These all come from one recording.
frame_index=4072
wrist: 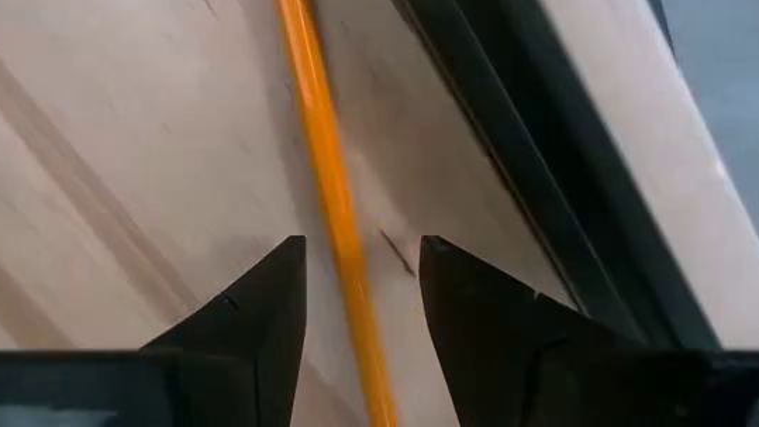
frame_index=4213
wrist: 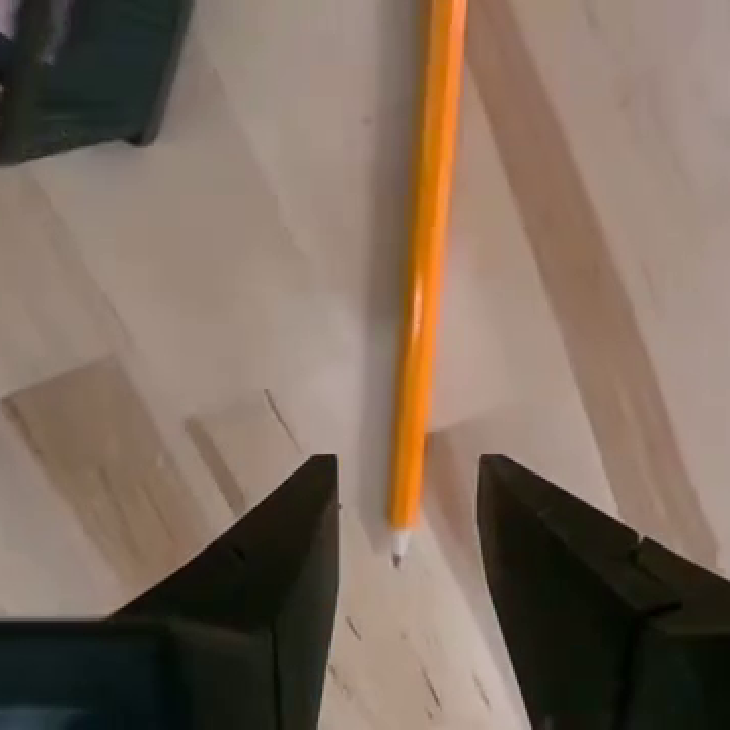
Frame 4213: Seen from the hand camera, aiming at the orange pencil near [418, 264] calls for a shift up.
